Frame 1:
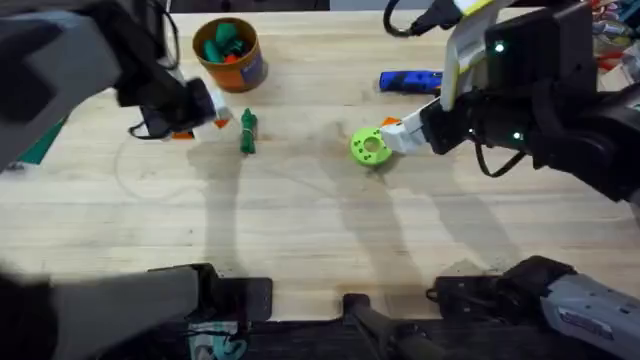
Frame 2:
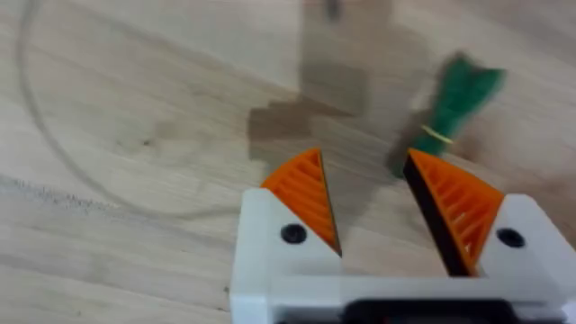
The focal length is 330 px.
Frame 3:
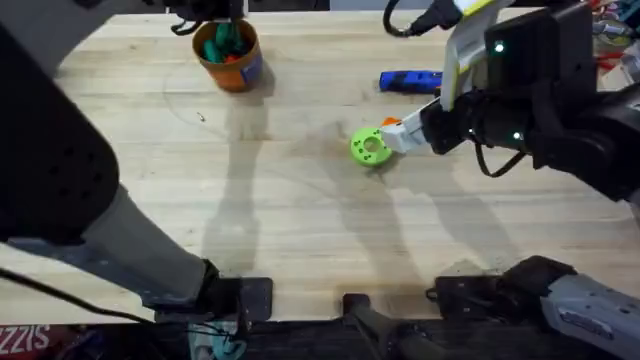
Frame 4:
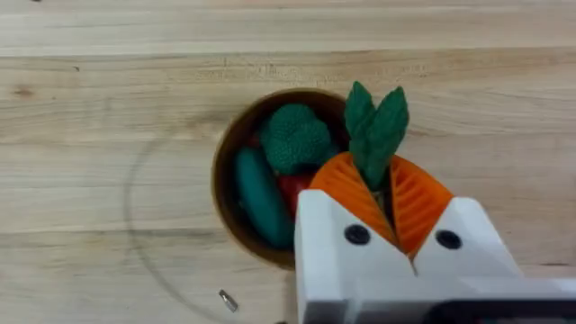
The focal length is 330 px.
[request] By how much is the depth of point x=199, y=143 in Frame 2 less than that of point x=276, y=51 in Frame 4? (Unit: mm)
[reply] 105
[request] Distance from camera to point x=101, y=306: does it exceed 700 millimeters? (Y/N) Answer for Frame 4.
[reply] N.
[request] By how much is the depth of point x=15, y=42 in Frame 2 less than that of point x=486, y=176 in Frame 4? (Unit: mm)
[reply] 130
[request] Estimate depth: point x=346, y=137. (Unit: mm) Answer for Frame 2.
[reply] 239
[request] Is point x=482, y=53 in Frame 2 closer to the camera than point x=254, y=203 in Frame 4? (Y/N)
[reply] Y.
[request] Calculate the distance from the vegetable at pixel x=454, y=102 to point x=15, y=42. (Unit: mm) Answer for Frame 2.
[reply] 284
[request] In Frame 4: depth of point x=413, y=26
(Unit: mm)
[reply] 346
